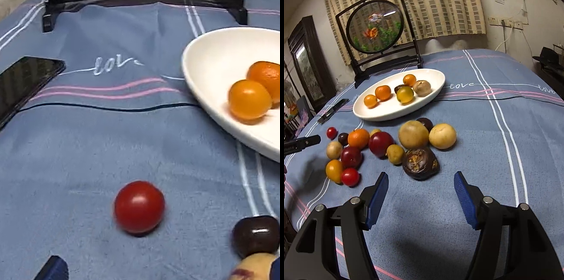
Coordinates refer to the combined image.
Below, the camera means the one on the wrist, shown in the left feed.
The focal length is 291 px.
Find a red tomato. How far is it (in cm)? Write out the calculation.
Position in the image: (138, 206)
Endpoints: (139, 180), (139, 235)
Size in the image = 235 − 180 = 55 px
True size ≈ 3.4 cm
Distance from the camera = focal length × true size ÷ size in the image = 291 × 3.4 ÷ 55 = 18.0 cm
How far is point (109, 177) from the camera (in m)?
0.211
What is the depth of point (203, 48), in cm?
30.2
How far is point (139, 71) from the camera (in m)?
0.285
